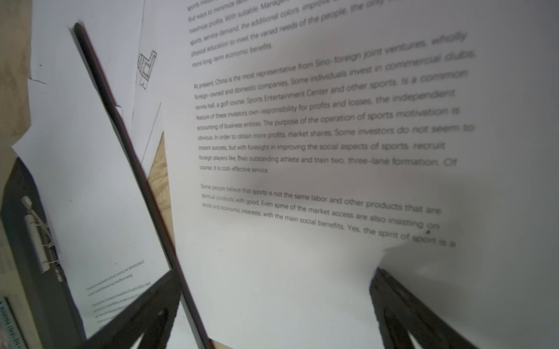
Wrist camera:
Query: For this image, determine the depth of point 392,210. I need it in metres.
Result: Depth: 0.092 m.
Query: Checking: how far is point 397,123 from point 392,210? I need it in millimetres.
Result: Somewhere around 38 mm.
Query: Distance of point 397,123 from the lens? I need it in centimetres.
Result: It's about 8.7 cm away.
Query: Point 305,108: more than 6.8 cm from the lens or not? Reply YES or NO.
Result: YES
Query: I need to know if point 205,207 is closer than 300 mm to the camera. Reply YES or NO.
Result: YES
